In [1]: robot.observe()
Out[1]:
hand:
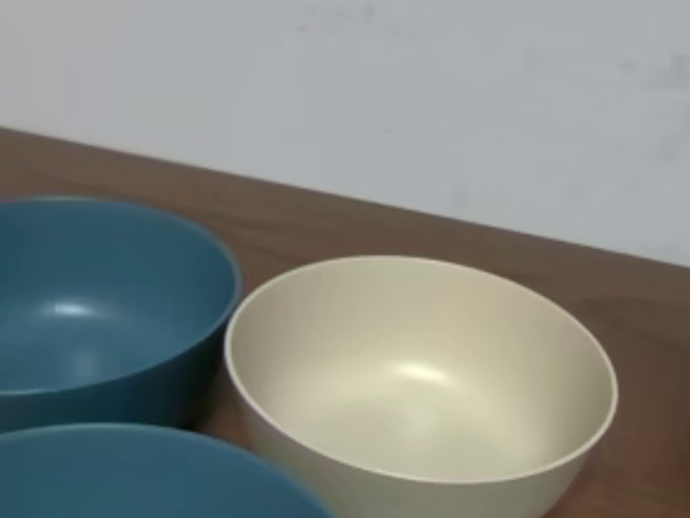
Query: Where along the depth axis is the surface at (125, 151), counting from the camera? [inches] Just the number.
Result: 26.5
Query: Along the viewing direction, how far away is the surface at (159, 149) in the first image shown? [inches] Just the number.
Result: 26.1
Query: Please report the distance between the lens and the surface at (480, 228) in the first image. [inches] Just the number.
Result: 24.0
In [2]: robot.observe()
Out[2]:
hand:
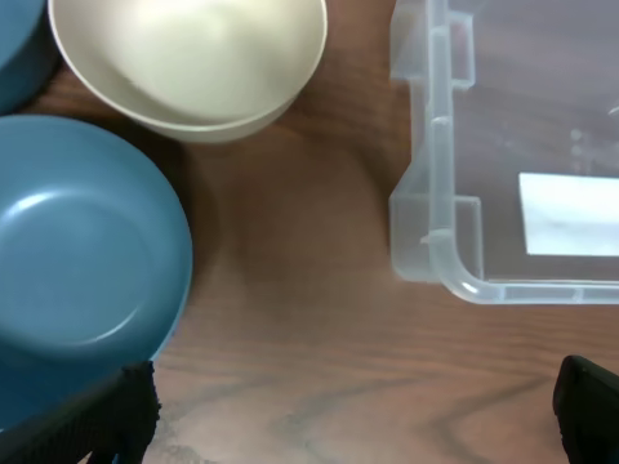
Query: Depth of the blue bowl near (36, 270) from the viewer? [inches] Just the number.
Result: 11.4
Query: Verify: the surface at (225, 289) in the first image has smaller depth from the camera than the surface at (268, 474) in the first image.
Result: no
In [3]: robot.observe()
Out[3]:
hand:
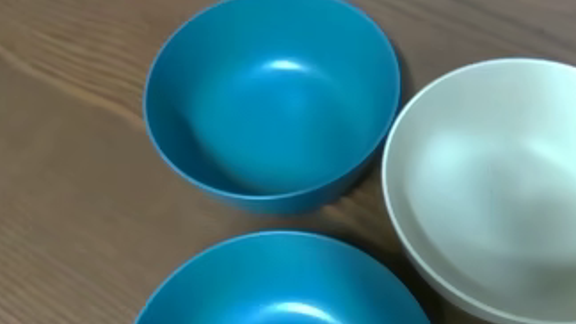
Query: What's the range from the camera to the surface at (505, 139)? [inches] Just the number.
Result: 15.9
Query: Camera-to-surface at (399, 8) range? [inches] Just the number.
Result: 19.2
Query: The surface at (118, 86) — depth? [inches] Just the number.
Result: 18.6
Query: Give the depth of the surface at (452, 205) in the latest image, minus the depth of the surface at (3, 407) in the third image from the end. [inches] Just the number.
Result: 4.5
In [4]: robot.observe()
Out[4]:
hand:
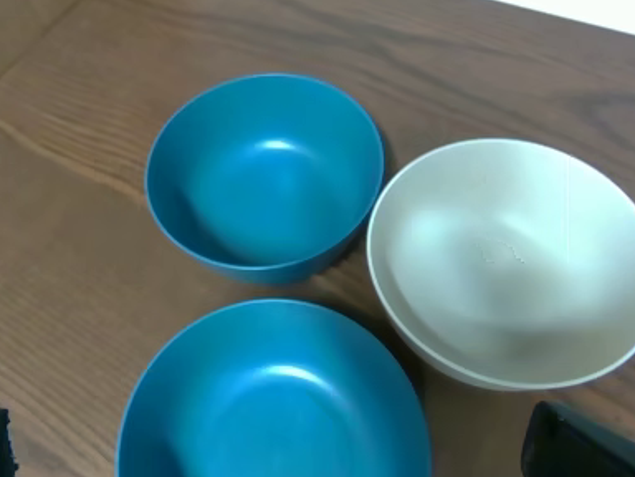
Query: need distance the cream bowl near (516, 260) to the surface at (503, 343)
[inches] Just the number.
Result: 2.6
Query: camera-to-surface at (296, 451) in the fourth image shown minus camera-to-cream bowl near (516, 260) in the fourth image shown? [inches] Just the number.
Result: -2.7
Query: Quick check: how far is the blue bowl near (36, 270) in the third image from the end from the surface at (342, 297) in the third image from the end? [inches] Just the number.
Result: 8.1
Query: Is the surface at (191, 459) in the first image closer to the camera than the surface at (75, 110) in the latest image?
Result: yes
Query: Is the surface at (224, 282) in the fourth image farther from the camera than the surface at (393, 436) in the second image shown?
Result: yes
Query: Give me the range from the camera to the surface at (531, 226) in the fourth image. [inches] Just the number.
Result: 16.0
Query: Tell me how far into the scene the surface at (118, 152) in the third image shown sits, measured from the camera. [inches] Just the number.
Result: 17.3
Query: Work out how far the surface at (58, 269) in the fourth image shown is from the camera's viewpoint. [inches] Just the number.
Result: 16.2
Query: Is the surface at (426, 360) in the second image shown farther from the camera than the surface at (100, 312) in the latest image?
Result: no
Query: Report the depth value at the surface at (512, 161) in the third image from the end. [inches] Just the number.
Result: 13.9
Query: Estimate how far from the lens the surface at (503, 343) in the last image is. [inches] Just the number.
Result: 14.7
